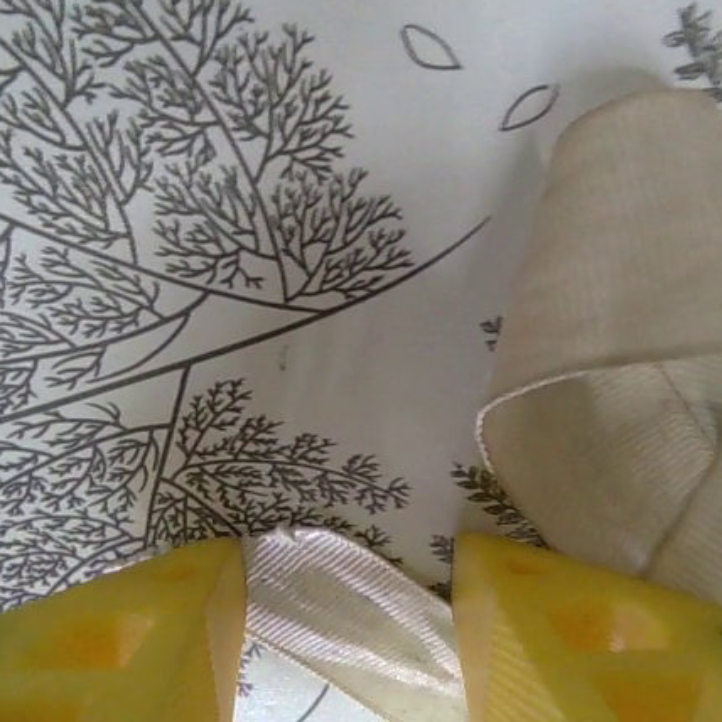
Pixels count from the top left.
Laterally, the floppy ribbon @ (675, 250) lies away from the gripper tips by 31 millimetres to the right.
